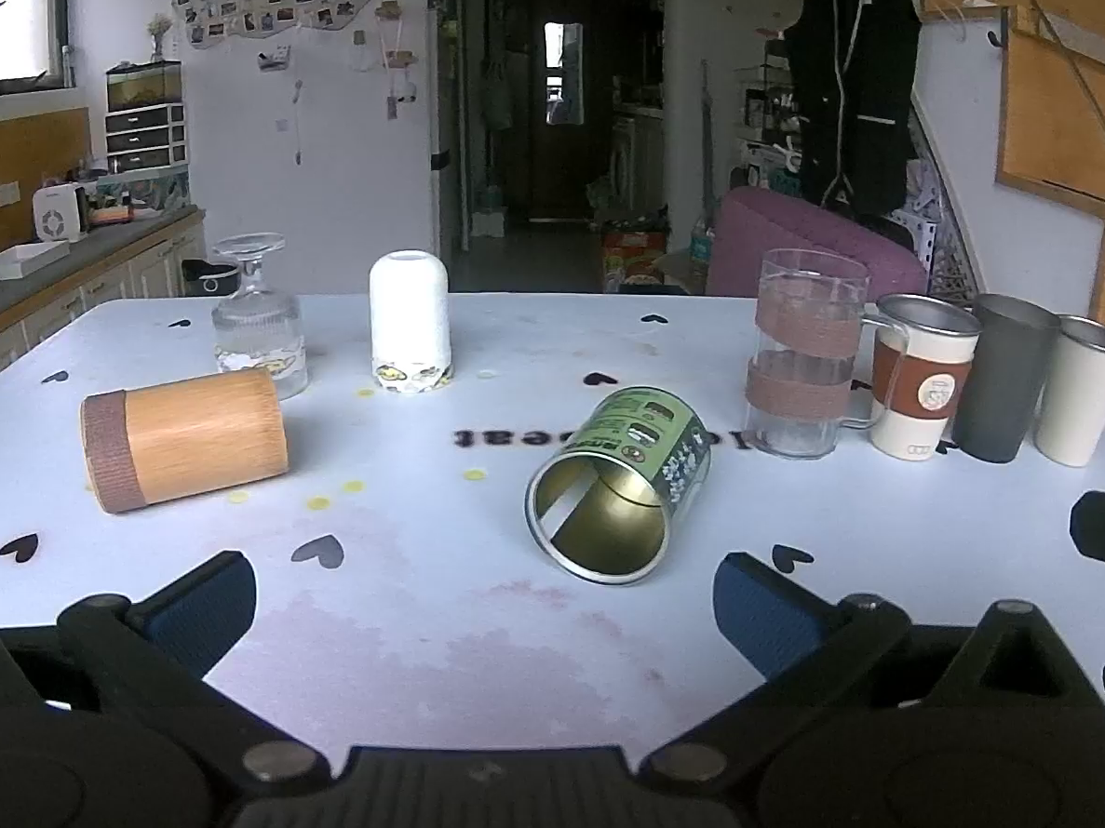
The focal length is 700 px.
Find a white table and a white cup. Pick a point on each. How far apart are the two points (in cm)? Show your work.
White table: at (448, 610), depth ≈ 31.1 cm
White cup: at (410, 323), depth ≈ 50.6 cm
Difference in the image plane ≈ 15.7 cm
Depth difference = 50.6 - 31.1 = 19.5 cm
Straight-line distance = √(difference in the image plane² + depth difference²) = √(15.7² + 19.5²) = 25.0 cm
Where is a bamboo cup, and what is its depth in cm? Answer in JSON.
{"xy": [183, 438], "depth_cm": 36.2}
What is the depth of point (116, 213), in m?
2.421
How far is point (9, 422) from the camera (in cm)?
47.9
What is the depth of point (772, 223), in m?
1.224
